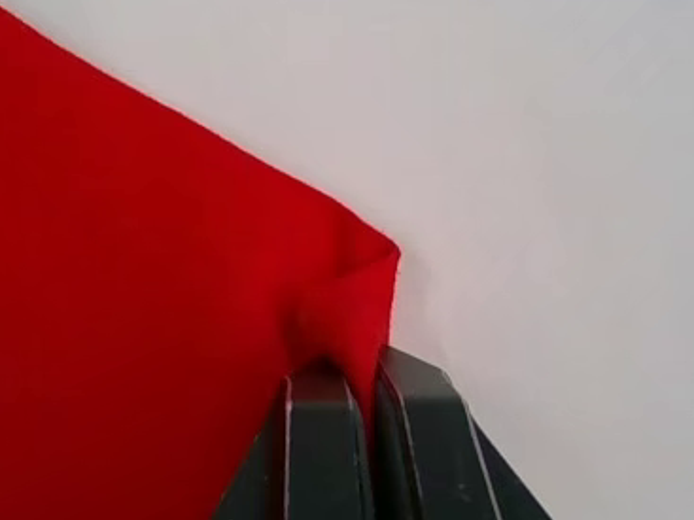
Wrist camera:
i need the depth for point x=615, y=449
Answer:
9.9 cm
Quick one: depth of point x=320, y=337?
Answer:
9.9 cm
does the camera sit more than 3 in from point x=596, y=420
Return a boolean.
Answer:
true
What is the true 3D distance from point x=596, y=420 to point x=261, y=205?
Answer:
5.7 cm
